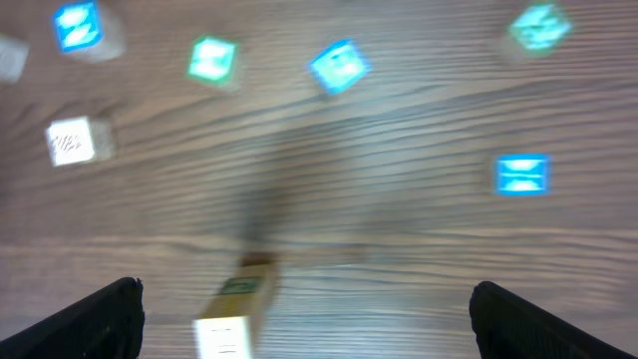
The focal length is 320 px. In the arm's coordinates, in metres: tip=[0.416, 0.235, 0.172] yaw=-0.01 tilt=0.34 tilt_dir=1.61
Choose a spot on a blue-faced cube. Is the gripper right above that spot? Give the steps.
Blue-faced cube: at (340, 66)
Where the gripper would land: (320, 199)
Offset right in the picture ≈ 0.014 m
Offset up in the picture ≈ 0.101 m
Picture right, in the arm's axes = (cos(yaw), sin(yaw)) = (cos(-0.01), sin(-0.01)) = (1.000, -0.010)
Picture up, in the arm's axes = (-sin(yaw), cos(yaw)) = (0.010, 1.000)
Move = offset right * picture right + offset up * picture up = 0.014 * (1.000, -0.010) + 0.101 * (0.010, 1.000) = (0.015, 0.101) m
Goal = tip + move = (0.416, 0.235) + (0.015, 0.101) = (0.431, 0.336) m
Distance to move = sqrt(0.015^2 + 0.101^2) = 0.102 m
Lined up (within 0.02 m)? 0.102 >= 0.02, so no
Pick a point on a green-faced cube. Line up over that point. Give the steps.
Green-faced cube: at (213, 59)
Where the gripper would land: (320, 199)
Offset right in the picture ≈ -0.079 m
Offset up in the picture ≈ 0.107 m
Picture right, in the arm's axes = (cos(yaw), sin(yaw)) = (cos(-0.01), sin(-0.01)) = (1.000, -0.010)
Picture up, in the arm's axes = (-sin(yaw), cos(yaw)) = (0.010, 1.000)
Move = offset right * picture right + offset up * picture up = -0.079 * (1.000, -0.010) + 0.107 * (0.010, 1.000) = (-0.078, 0.108) m
Goal = tip + move = (0.416, 0.235) + (-0.078, 0.108) = (0.338, 0.343) m
Distance to move = sqrt((-0.078)^2 + 0.108^2) = 0.133 m
Already lined up (within 0.02 m)? 0.133 >= 0.02, so no
